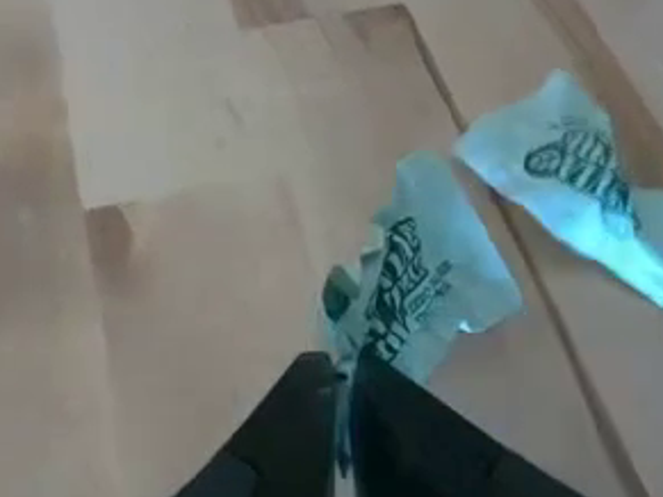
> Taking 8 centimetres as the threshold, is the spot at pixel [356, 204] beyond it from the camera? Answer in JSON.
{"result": true}
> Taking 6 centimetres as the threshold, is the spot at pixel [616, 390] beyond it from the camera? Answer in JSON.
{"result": true}
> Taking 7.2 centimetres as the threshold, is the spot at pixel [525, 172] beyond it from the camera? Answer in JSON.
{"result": true}
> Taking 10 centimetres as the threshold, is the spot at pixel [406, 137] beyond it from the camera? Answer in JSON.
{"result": true}
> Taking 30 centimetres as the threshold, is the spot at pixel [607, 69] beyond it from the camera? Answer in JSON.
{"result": false}
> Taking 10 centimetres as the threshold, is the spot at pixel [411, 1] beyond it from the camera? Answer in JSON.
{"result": true}
